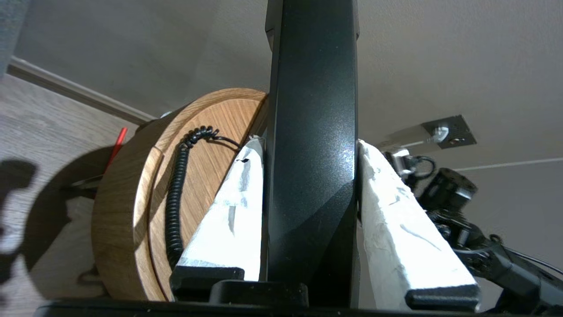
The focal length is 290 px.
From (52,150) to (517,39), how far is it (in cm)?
100.2

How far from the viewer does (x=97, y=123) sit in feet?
2.64

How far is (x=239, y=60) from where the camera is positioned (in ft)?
1.78

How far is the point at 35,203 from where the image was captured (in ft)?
2.29

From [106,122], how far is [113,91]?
15.1cm

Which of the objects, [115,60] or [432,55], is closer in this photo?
[432,55]

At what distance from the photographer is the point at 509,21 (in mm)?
401

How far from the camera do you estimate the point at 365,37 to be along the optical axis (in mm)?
456

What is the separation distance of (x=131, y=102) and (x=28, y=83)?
236 mm

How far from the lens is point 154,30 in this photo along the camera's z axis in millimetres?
482

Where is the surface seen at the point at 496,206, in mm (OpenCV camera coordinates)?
(624, 127, 835)

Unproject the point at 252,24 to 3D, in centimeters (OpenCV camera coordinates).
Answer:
(-4.9, -21.7, 45.1)

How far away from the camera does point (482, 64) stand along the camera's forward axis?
48.9cm

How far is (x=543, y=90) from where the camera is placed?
535 millimetres

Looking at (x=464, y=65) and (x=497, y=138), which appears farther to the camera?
(x=497, y=138)

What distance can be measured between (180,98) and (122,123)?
27.1cm

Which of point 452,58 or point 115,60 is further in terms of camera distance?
point 115,60

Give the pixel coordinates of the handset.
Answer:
(310, 109)
